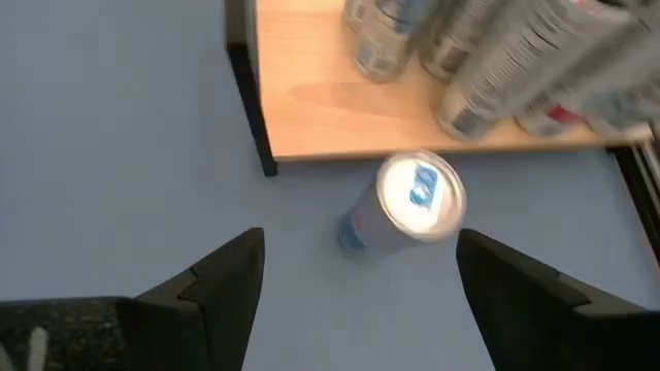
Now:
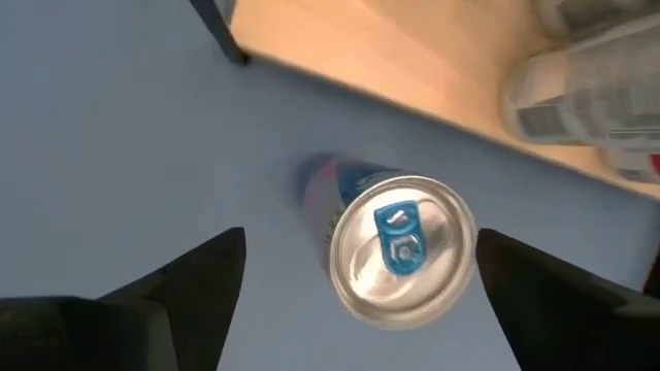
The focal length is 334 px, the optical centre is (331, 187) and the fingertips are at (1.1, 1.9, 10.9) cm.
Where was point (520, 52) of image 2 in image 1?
[434, 95]
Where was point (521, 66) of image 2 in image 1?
[439, 102]
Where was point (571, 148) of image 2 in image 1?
[499, 130]
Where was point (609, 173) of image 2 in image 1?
[533, 136]
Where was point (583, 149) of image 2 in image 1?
[505, 126]
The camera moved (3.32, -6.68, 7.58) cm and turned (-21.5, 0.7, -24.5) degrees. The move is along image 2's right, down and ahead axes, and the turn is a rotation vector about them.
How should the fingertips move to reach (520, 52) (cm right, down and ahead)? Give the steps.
Same point in image 1: (434, 95)
Lens distortion: small
Without the rotation = (434, 95) rotated by (21.5, -0.7, 24.5) degrees = (509, 7)
Parallax in y = 7 - 52 = -45 px
Pixels from centre = 7 - 187 = -180 px
Depth = (focal length × move down - pixels from centre × move ahead) / parallax = (334 × (-6.68) - (-180) × 7.58) / (-45) = (-2231.12 - (-1364.4)) / (-45) = -866.72 / (-45) = 19.3 cm
Right of the camera = (x - centre x) × depth / focal length = (520 - 331) × 19.3 / 334 = 10.9 cm
Down from the camera = (y - centre y) × depth / focal length = (52 - 187) × 19.3 / 334 = -7.8 cm
From the fingertips = (right, down, depth) - fingertips = (10.9, -7.8, 19.3) - (1.1, 1.9, 10.9) = (9.8, -9.7, 8.4) cm
Between the fingers? no
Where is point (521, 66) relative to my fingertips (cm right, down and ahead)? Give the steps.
Same point in image 1: (439, 102)
Lens distortion: small
Without the rotation = (439, 102) rotated by (21.5, -0.7, 24.5) degrees = (509, 17)
Parallax in y = 17 - 66 = -49 px
Pixels from centre = 17 - 187 = -170 px
Depth = (focal length × move down - pixels from centre × move ahead) / parallax = (334 × (-6.68) - (-170) × 7.58) / (-49) = (-2231.12 - (-1288.6)) / (-49) = -942.52 / (-49) = 19.2 cm
Right of the camera = (x - centre x) × depth / focal length = (521 - 331) × 19.2 / 334 = 10.9 cm
Down from the camera = (y - centre y) × depth / focal length = (66 - 187) × 19.2 / 334 = -7.0 cm
From the fingertips = (right, down, depth) - fingertips = (10.9, -7.0, 19.2) - (1.1, 1.9, 10.9) = (9.8, -8.9, 8.3) cm
Between the fingers? no
